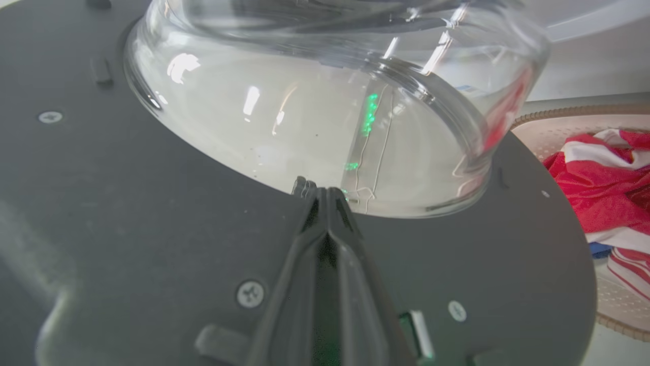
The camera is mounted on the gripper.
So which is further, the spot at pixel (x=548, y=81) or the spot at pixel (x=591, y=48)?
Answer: The spot at pixel (x=548, y=81)
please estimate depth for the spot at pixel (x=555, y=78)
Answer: 340 mm
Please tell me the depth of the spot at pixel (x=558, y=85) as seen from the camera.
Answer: 352 mm
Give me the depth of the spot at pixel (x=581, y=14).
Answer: 236 mm
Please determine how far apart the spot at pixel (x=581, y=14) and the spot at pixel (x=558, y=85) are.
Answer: 145 mm
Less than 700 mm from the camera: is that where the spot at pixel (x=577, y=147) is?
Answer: Yes
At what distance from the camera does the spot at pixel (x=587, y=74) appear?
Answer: 306 mm
